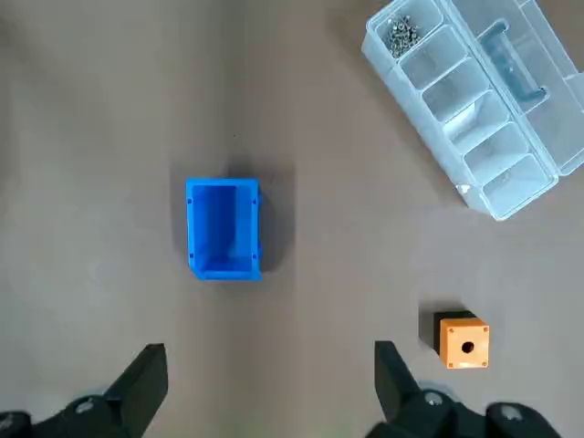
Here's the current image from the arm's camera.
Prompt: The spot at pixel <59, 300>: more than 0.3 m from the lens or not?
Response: Yes

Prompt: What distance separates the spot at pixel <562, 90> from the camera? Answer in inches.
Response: Approx. 21.6 in

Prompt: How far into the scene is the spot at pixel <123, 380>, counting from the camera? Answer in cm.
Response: Approx. 11.2 cm

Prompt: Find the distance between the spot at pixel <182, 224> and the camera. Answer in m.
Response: Approx. 0.641 m

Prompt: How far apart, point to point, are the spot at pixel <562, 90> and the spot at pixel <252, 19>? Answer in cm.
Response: Approx. 50.8 cm

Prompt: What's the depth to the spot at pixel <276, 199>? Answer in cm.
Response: Approx. 63.0 cm

